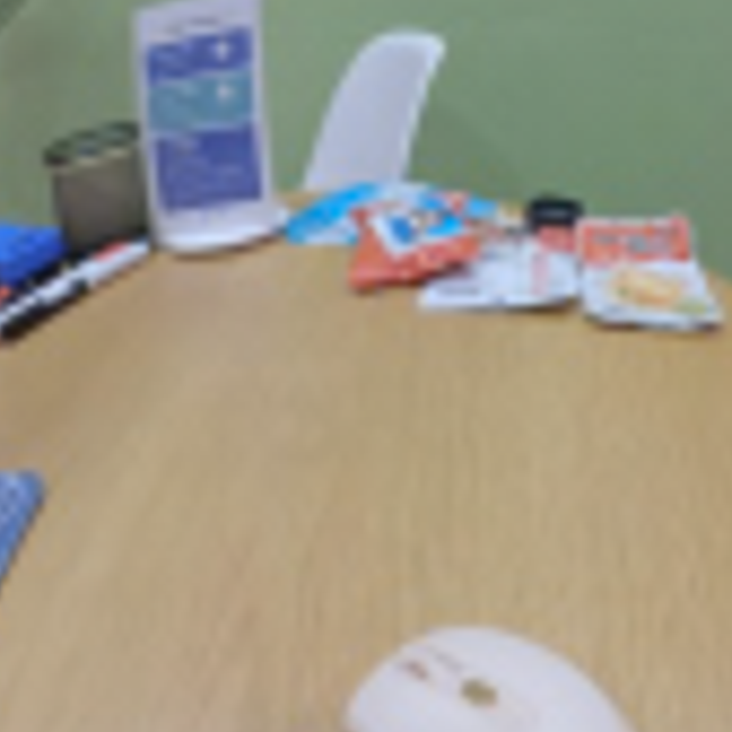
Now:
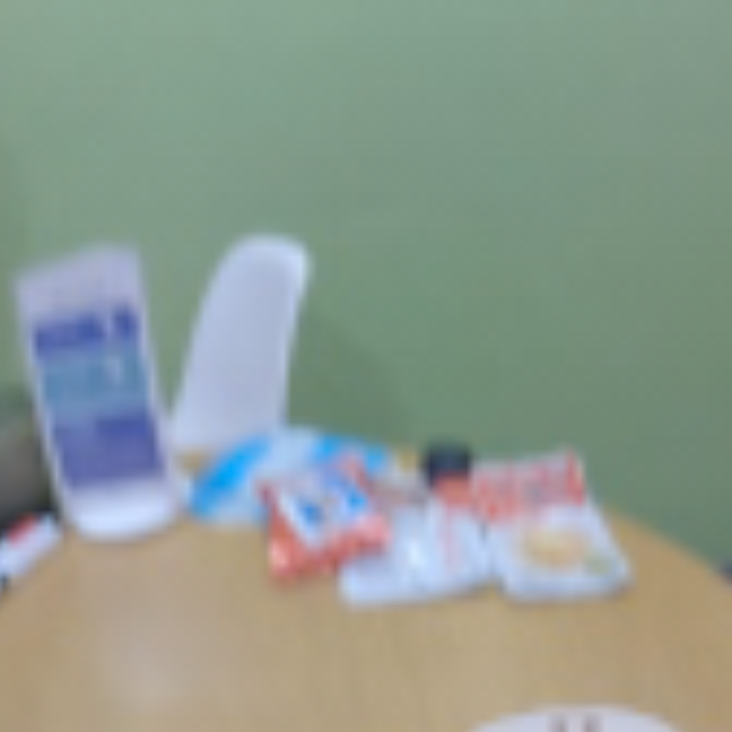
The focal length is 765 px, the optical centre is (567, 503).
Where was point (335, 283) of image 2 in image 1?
[474, 84]
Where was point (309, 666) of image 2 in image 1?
[366, 357]
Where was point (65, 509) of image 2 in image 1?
[157, 230]
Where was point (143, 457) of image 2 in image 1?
[243, 179]
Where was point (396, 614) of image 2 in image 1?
[469, 322]
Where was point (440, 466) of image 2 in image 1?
[544, 214]
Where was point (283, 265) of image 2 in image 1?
[417, 51]
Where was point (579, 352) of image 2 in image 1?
[718, 179]
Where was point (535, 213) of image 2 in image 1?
[684, 35]
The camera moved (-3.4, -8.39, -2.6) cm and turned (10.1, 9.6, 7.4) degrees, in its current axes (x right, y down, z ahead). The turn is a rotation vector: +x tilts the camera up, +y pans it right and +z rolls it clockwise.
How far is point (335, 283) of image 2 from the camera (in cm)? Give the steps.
In image 1: (474, 84)
Lens distortion: too large to triangulate
Estimated depth ≈ 122.3 cm
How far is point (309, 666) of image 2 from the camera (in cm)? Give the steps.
In image 1: (366, 357)
Lens distortion: too large to triangulate
Estimated depth ≈ 41.2 cm
